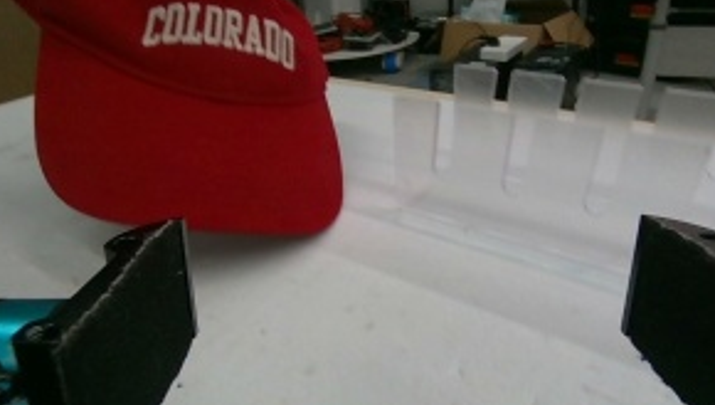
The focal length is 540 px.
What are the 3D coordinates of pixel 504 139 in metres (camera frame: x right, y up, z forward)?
(0.067, 0.029, 0.248)

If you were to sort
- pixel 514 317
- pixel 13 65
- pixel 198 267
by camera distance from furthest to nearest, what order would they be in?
pixel 13 65
pixel 198 267
pixel 514 317

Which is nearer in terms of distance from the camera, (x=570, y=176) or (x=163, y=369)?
(x=163, y=369)

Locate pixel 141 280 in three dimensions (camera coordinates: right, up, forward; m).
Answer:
(-0.034, -0.012, 0.083)

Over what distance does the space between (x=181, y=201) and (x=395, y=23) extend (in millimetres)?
3428

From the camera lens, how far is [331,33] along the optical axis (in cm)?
326.1

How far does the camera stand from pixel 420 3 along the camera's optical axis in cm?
364.6

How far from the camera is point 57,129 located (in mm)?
261

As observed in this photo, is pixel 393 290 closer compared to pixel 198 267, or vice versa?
pixel 393 290

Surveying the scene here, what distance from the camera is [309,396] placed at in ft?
0.624

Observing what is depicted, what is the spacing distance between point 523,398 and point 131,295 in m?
0.148

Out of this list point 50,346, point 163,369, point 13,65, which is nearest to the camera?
point 50,346

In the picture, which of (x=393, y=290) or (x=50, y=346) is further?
(x=393, y=290)

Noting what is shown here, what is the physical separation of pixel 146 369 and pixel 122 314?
0.012 meters

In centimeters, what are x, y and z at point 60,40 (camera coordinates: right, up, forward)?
(-14.9, 8.1, 26.8)

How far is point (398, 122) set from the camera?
0.928 feet

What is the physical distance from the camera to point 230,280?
0.257 m

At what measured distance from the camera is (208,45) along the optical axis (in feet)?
0.897

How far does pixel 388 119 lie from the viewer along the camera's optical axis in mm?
442

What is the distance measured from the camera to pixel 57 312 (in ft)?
0.230

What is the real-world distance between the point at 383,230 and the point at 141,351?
8.35 inches

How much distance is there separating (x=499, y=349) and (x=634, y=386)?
0.047 meters
